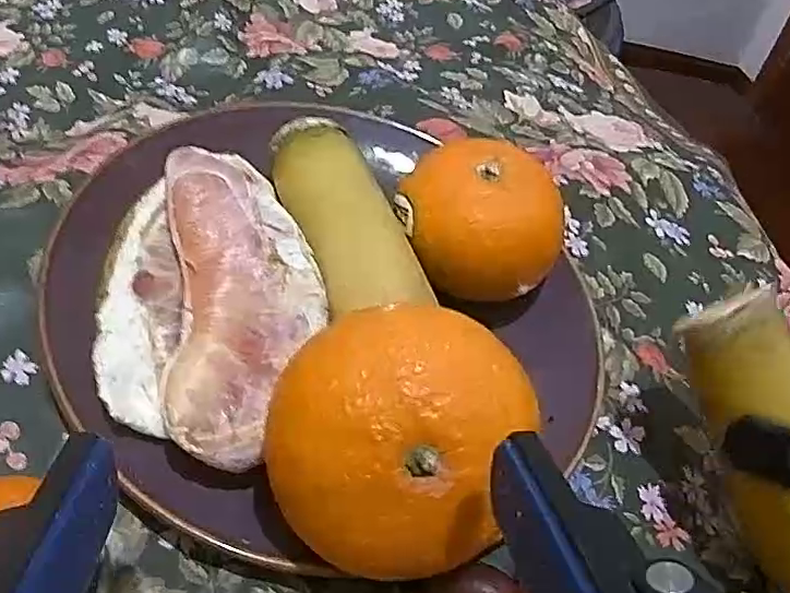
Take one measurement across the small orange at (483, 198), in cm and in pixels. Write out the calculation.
Real span ≈ 6.0 cm
Edges: (472, 137), (502, 303)
Span in pixels = √((502 - 472)² + (303 - 137)²) = 169 px
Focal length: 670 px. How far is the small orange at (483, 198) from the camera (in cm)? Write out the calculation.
Distance = focal length · real span / span in pixels = 670 · 6.0 / 169 = 23.8 cm
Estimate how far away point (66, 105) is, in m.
0.358
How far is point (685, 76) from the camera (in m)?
1.959
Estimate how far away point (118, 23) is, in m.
0.416
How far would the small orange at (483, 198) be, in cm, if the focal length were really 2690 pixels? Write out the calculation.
Distance = focal length · real span / span in pixels = 2690 · 6.0 / 169 = 95.5 cm
